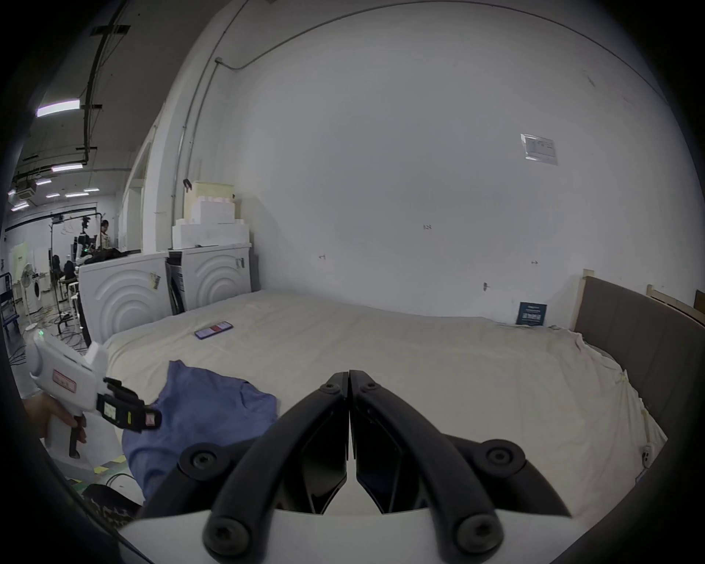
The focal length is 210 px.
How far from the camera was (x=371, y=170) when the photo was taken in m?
1.094

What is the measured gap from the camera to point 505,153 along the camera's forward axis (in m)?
0.766

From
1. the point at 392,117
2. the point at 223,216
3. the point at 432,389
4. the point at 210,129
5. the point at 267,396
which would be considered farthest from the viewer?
the point at 210,129

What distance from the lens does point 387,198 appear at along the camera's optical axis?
3.593 ft

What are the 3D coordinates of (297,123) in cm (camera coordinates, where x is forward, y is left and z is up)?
(122.6, 41.2, 118.2)

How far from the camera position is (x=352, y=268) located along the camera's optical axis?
126.0 centimetres

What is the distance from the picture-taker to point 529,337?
0.682m

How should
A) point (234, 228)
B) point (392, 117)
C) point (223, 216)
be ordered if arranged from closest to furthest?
point (392, 117)
point (223, 216)
point (234, 228)

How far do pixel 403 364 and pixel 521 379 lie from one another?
38.2 centimetres

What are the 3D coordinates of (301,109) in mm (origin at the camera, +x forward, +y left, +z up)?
(1187, 389, 1297)

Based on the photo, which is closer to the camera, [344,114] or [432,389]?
[432,389]

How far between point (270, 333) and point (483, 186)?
121.9 centimetres

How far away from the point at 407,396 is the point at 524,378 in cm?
38.2

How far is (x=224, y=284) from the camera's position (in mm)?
1280

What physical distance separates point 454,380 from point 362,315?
57.7cm

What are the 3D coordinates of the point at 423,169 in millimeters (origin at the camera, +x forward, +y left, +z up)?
(978, -377, 608)

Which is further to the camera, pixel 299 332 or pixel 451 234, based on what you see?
pixel 451 234

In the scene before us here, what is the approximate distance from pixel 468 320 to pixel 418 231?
21.18 inches

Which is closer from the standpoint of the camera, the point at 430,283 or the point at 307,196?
the point at 430,283

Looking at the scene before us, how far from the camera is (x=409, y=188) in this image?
103.1 centimetres

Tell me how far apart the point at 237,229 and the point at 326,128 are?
966 millimetres

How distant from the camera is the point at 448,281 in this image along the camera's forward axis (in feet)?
3.402

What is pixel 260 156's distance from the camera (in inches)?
55.90
